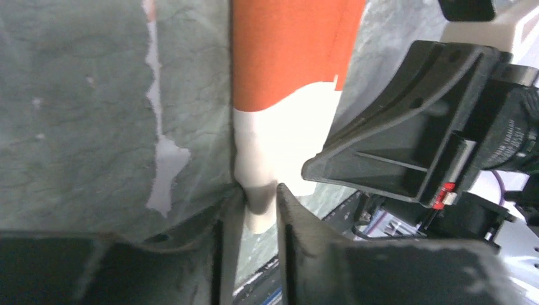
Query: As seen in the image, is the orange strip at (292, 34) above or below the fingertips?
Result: above
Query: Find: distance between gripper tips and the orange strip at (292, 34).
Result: 7.9 centimetres
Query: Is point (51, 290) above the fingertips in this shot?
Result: no
